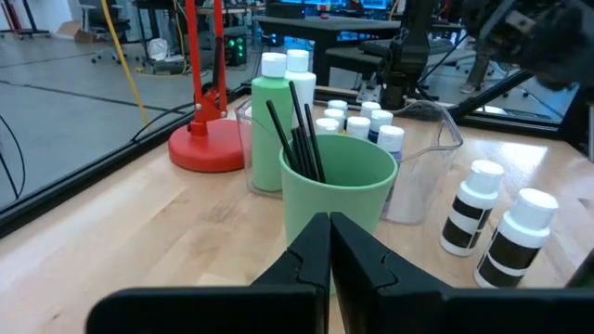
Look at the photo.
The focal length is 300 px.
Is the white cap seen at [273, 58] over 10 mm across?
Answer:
Yes
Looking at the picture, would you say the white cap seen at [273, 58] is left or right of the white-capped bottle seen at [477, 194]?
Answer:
left
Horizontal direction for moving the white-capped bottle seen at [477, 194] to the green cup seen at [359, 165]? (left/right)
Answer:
left
